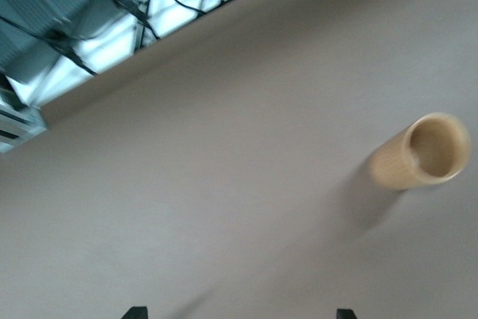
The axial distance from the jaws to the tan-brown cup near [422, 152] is 32.7 cm.
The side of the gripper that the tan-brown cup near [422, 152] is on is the right.
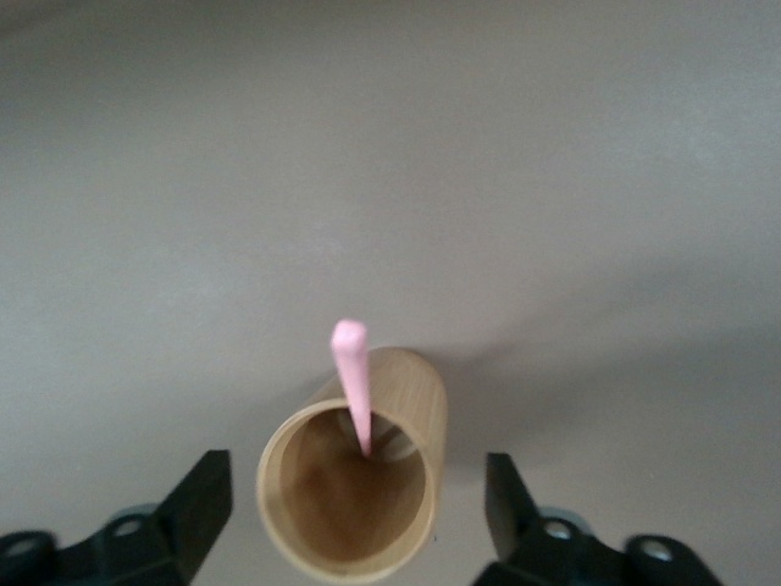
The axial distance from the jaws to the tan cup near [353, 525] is 7.0 cm.
